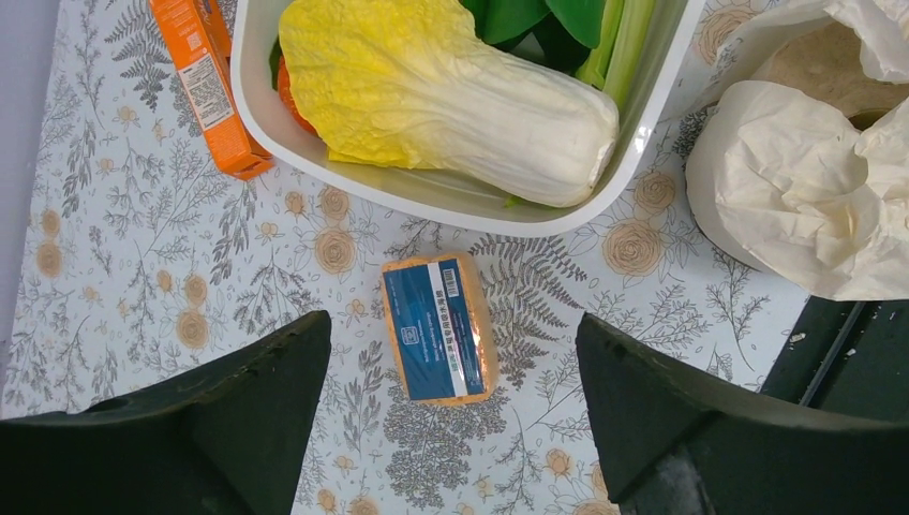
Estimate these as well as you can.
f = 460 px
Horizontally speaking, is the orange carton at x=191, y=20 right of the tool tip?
no

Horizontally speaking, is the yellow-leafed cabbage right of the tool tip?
no

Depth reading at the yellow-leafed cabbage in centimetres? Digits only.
26.6

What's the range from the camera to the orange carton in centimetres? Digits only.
37.2

